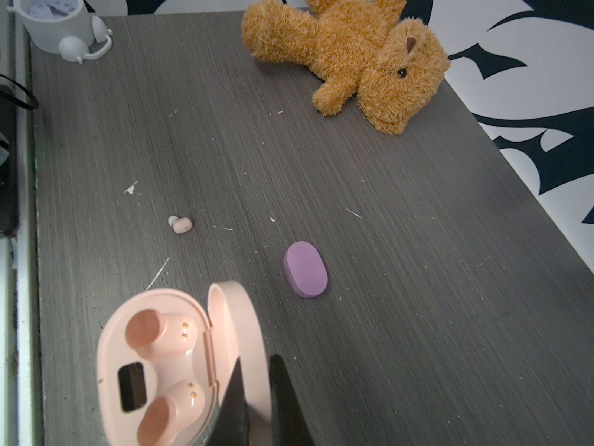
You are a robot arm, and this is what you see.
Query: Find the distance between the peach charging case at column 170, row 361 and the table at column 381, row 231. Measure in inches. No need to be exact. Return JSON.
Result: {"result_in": 13}
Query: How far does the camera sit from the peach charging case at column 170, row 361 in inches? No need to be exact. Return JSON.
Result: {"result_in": 4}
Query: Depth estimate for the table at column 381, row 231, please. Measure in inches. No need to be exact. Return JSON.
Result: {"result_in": 14}
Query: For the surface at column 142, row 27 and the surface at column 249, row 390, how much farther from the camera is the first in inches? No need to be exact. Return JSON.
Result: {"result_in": 13}
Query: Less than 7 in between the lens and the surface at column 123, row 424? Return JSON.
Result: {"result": true}
